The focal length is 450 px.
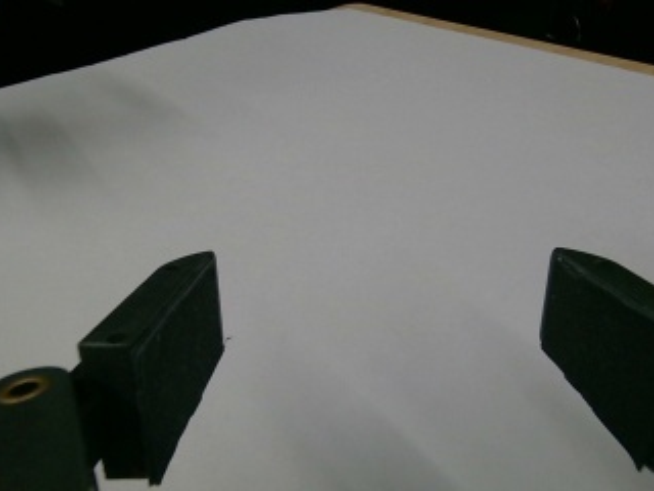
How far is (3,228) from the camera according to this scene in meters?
0.243

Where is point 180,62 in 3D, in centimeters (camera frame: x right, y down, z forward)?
(-13.4, -16.9, 41.4)

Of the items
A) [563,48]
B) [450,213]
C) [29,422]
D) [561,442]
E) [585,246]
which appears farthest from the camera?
[563,48]

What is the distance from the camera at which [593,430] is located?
0.133m

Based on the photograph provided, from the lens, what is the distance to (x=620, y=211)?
206mm

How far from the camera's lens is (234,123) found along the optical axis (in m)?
0.311

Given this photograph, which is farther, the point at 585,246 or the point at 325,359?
the point at 585,246

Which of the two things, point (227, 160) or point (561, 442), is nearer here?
point (561, 442)

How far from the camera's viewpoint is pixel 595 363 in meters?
0.080

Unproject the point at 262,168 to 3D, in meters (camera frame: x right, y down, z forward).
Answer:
(-0.038, -0.045, 0.263)

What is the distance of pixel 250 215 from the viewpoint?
23.1cm

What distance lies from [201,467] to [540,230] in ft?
0.557

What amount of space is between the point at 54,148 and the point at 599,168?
0.342 m

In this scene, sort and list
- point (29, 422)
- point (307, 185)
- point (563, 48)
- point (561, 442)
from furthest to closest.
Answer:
point (563, 48) > point (307, 185) > point (561, 442) > point (29, 422)

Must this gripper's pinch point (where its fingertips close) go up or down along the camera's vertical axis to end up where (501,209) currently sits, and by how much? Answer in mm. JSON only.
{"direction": "up", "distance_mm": 24}

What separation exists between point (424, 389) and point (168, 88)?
326 mm

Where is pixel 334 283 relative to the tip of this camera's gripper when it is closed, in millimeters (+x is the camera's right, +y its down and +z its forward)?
(-10, 10, 78)

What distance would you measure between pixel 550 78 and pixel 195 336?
0.339 meters

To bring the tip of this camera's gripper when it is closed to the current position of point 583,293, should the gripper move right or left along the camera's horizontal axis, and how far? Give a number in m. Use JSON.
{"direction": "right", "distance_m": 0.036}

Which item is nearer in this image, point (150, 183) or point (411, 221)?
point (411, 221)

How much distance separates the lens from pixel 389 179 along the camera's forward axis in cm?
24.5

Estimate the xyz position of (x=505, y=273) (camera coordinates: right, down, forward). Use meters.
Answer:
(0.075, 0.012, 0.184)

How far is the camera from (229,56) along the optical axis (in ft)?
1.366

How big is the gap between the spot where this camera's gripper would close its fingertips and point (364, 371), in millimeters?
59

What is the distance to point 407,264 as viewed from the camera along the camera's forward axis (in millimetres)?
194

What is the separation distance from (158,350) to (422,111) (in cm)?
27.1

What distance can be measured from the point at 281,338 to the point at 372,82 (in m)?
0.244
